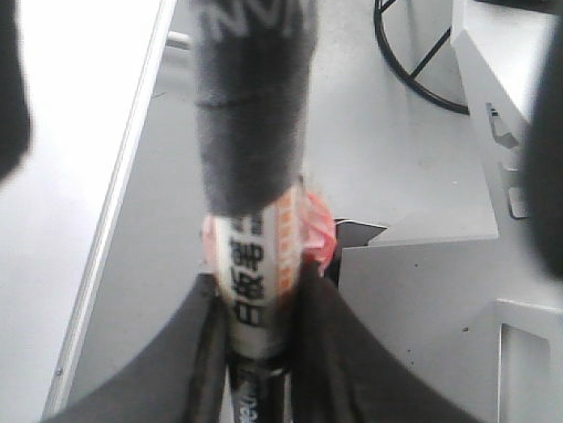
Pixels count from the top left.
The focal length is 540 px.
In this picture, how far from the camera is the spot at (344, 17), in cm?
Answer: around 132.2 centimeters
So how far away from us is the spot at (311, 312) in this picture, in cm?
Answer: around 10.0 centimeters
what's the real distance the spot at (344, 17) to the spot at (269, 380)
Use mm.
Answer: around 1318 millimeters
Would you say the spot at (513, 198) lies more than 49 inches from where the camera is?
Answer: nope
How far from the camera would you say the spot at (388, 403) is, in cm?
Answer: around 7.1 centimeters
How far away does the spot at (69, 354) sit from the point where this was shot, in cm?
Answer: around 38.6 centimeters
